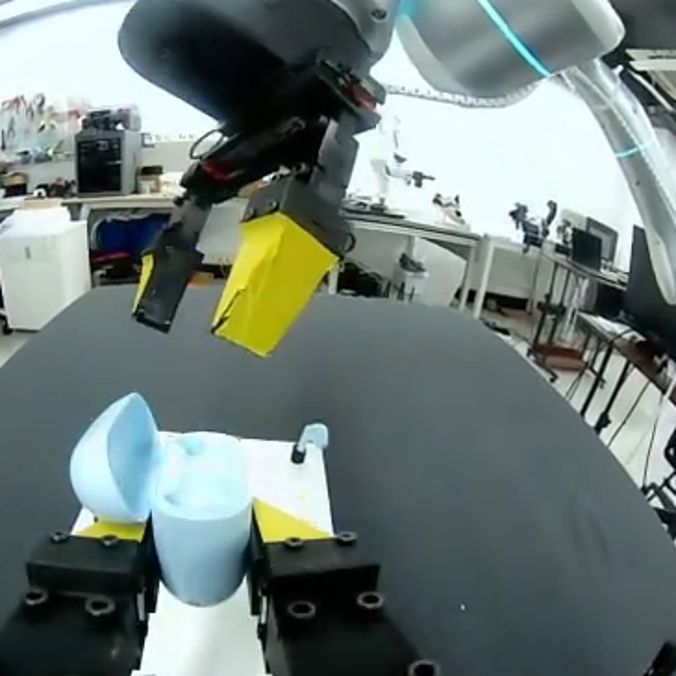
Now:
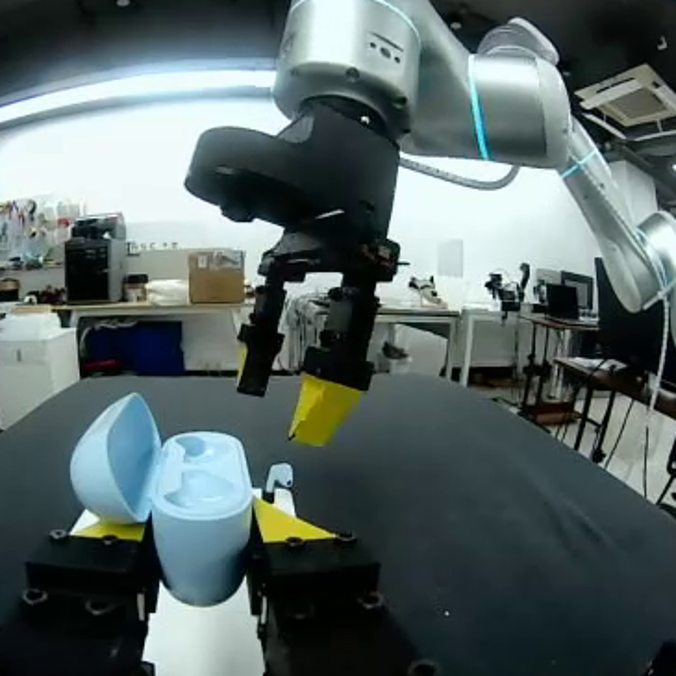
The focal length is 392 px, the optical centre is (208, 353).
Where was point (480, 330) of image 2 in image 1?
[500, 258]
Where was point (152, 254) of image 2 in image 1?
[168, 145]
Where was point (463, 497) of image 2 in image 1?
[483, 475]
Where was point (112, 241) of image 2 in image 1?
[125, 132]
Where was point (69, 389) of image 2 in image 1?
[76, 304]
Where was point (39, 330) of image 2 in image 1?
[49, 225]
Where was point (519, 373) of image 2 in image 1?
[533, 307]
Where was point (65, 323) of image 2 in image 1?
[75, 216]
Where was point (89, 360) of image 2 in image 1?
[100, 253]
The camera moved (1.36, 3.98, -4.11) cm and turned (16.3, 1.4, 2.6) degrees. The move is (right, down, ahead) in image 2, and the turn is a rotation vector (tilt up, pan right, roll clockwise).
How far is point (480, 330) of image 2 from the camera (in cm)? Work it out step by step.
Match in image 1: (500, 258)
Lens distortion: too large to triangulate
Depth ~ 297.3 cm
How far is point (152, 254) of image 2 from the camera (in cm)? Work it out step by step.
Match in image 1: (168, 145)
Lens distortion: too large to triangulate
Depth ~ 295.8 cm
